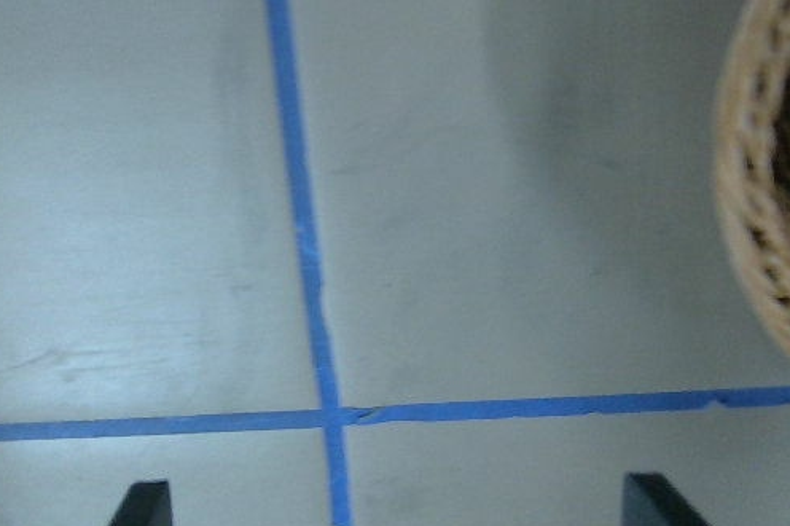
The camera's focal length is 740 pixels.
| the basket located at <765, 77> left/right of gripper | right |
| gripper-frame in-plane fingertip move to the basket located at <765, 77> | right: 12 cm; up: 10 cm |
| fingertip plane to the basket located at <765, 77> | 7 cm |
